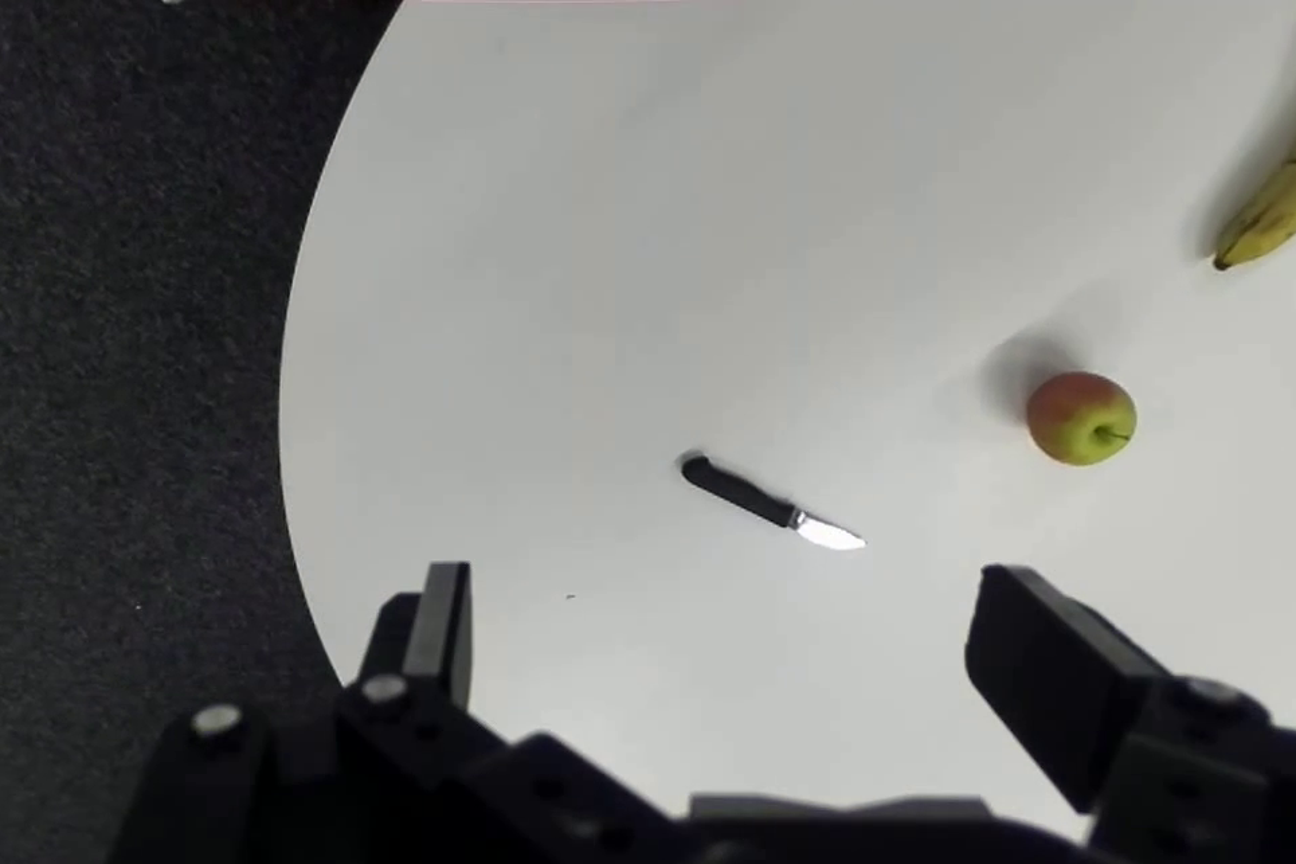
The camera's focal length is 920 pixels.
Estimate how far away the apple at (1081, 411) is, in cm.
66.3
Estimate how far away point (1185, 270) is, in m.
0.67
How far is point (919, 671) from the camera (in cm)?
83.3
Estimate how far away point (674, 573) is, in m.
0.78
